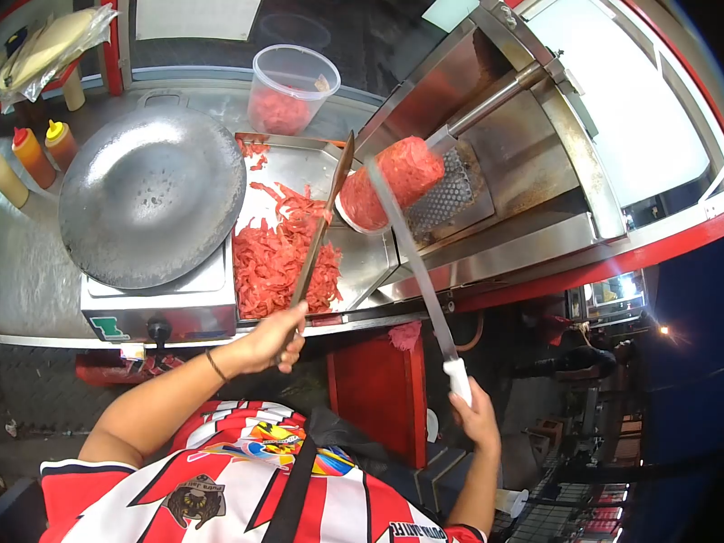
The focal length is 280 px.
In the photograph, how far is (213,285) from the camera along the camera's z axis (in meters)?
0.39

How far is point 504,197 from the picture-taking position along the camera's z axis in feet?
1.29

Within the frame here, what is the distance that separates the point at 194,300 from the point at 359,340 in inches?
31.42

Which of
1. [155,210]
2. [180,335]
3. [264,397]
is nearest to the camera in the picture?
[155,210]

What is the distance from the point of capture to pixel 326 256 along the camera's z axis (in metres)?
0.56

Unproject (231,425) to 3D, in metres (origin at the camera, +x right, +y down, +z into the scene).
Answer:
(-0.202, 0.245, 0.357)

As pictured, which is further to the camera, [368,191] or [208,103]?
[208,103]

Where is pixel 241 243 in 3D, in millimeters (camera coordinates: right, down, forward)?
(-227, -53, 492)

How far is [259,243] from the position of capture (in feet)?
1.60

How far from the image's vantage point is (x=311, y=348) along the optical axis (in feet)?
5.63

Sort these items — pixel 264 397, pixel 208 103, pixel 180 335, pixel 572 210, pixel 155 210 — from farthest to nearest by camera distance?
pixel 264 397 > pixel 208 103 > pixel 180 335 > pixel 155 210 > pixel 572 210

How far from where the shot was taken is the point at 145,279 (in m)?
0.29

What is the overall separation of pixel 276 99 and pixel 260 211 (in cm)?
34.6

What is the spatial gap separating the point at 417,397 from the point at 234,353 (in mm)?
566

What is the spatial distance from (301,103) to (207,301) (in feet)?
1.91

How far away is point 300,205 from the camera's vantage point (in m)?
0.57

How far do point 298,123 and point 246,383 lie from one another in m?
1.23

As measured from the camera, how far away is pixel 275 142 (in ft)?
1.94

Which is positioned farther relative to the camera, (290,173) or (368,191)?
(290,173)

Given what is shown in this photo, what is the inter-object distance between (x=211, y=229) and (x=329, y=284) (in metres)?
0.26

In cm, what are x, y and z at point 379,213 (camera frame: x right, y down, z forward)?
(3.2, -10.0, 47.6)

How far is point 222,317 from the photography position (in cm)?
52.9
